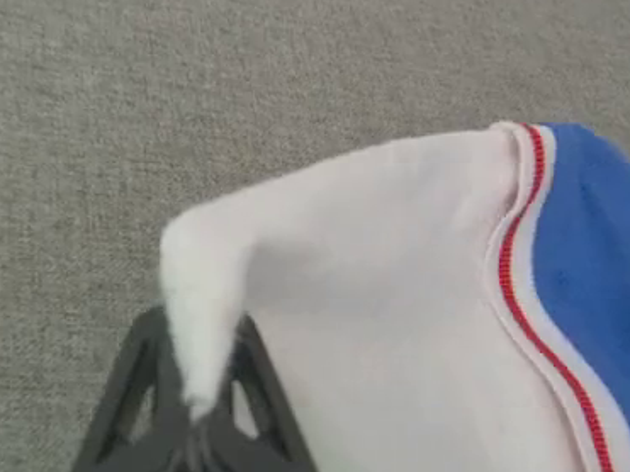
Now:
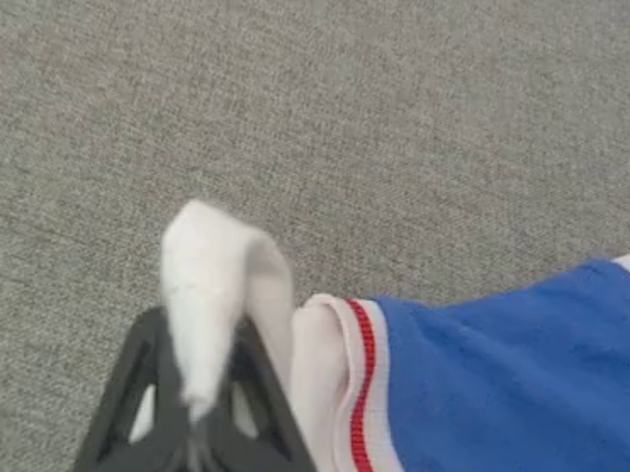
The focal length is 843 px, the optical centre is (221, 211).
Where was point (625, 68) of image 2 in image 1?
[172, 45]
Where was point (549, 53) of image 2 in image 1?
[57, 52]
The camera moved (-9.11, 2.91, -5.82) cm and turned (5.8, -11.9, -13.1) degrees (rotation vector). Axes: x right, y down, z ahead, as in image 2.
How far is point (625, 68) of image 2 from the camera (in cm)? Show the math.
Match in image 1: (172, 45)
Lens distortion: small
Corrected for the turn = (172, 45) rotated by (-5.8, 11.9, 13.1) degrees = (376, 143)
Disparity in x = 376 - 625 = -249 px
Pixels from centre = 376 - 221 = 155 px
Depth = (focal length * move right - pixels from centre * move ahead) / disparity = (843 * (-9.11) - 155 * (-5.82)) / (-249) = (-7679.73 - (-902.1)) / (-249) = -6777.63 / (-249) = 27.2 cm
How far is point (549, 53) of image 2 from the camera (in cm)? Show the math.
Match in image 1: (57, 52)
Lens distortion: small
Corrected for the turn = (57, 52) rotated by (-5.8, 11.9, 13.1) degrees = (263, 128)
Disparity in x = 263 - 549 = -286 px
Pixels from centre = 263 - 221 = 42 px
Depth = (focal length * move right - pixels from centre * move ahead) / disparity = (843 * (-9.11) - 42 * (-5.82)) / (-286) = (-7679.73 - (-244.44)) / (-286) = -7435.29 / (-286) = 26.0 cm
